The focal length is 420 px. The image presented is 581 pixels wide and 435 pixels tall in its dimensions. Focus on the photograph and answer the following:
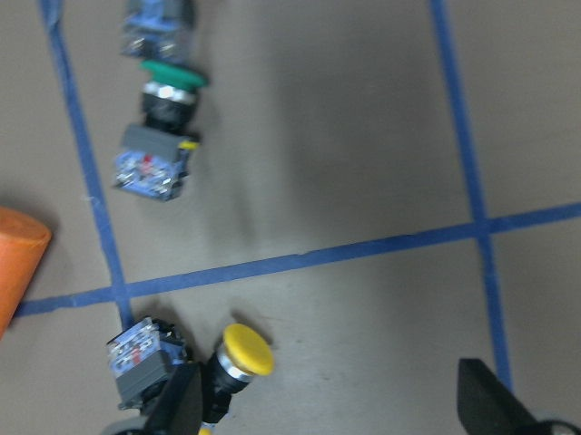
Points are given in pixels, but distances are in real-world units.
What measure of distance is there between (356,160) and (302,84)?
5.5cm

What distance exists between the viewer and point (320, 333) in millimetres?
267

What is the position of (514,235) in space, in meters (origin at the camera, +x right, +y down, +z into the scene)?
(0.138, 0.012, 0.263)

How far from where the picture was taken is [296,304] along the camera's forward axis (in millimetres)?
265

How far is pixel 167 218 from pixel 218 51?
0.344 ft

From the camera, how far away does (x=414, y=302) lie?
0.869ft

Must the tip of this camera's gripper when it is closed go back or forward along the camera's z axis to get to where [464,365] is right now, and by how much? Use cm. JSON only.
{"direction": "back", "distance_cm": 2.1}

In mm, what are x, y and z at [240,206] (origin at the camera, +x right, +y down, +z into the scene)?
(-33, -7, 258)

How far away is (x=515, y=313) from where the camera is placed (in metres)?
0.269

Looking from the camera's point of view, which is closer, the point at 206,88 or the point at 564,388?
the point at 206,88

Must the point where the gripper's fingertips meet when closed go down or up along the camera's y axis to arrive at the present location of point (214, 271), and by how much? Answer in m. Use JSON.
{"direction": "up", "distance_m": 0.024}

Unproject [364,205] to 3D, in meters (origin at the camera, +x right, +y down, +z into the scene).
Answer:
(0.043, -0.007, 0.259)

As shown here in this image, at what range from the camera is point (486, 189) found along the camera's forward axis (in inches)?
10.22

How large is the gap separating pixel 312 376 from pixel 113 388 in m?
0.130

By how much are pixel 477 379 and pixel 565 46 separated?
0.218m

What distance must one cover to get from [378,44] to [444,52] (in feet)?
0.134

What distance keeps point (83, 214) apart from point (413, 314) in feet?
0.717

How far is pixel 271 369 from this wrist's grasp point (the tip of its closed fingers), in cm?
11.4

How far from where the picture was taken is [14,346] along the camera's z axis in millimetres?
269

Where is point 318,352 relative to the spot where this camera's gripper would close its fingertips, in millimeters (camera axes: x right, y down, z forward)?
(3, 28, 109)

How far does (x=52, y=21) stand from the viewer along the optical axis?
0.838 ft

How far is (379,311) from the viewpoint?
0.871 feet

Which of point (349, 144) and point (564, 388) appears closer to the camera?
point (349, 144)

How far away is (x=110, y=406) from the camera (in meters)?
0.274
